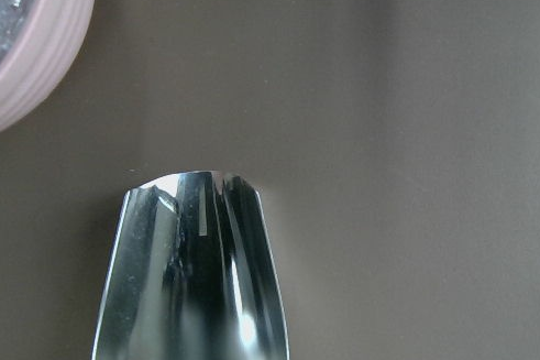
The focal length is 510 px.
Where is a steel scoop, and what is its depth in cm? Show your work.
Location: (193, 340)
Opposite edges: (96, 333), (286, 333)
Span in the image = 286 - 96 = 190 px
True span ≈ 9.5 cm
Distance from the camera = focal length · true span / span in the image = 510 · 9.5 / 190 = 25.5 cm
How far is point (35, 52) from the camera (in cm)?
19.7
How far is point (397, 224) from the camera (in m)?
0.284
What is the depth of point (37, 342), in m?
0.289
